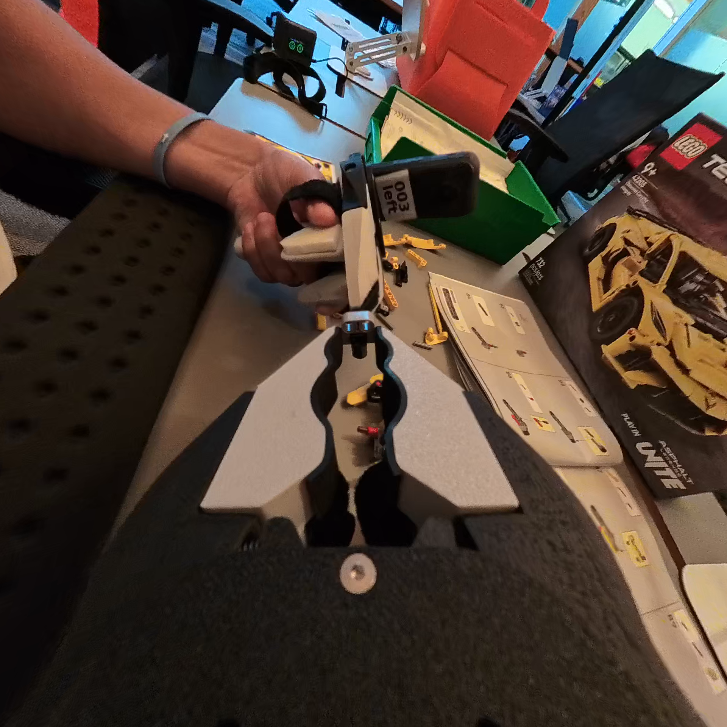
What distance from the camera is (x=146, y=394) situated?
0.18 meters

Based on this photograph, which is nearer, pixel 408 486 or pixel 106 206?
pixel 408 486

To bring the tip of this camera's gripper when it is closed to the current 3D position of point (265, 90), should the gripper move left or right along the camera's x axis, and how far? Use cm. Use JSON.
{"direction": "left", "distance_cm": 16.7}

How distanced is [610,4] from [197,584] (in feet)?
22.34

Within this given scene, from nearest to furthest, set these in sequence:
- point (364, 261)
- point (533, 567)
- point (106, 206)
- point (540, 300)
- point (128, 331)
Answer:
point (533, 567) < point (364, 261) < point (128, 331) < point (106, 206) < point (540, 300)

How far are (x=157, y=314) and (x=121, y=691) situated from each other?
0.21 m

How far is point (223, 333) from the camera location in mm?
244

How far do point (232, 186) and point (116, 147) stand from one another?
0.327ft

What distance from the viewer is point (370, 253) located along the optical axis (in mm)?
169

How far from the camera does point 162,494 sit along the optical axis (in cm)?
6.5

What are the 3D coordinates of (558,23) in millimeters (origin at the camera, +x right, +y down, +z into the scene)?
(2536, -4428, 3970)

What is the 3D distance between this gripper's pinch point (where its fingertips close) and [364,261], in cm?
4.2

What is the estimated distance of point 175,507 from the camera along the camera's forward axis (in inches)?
2.49

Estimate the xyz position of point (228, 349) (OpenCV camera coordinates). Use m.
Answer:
(-0.105, -0.011, 0.238)

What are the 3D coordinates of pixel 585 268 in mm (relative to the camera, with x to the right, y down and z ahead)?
(327, -140, 449)

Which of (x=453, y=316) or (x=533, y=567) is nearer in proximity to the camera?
(x=533, y=567)

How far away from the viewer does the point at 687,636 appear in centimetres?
27.0

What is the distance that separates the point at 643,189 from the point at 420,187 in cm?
36.3

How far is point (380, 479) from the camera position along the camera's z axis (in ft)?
0.73

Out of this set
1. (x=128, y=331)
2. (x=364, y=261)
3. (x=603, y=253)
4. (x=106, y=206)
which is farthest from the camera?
(x=603, y=253)

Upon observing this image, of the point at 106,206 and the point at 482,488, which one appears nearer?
the point at 482,488

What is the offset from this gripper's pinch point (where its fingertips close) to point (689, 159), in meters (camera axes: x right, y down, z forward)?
(0.389, -0.227, 0.211)

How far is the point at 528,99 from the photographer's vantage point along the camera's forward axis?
109.78 inches

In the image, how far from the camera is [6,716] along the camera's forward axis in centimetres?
11.0

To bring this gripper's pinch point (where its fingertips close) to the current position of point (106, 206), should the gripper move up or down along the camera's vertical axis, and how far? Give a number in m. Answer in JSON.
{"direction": "up", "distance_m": 0.107}

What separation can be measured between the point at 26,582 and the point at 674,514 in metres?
0.57

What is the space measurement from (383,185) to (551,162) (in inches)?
47.77
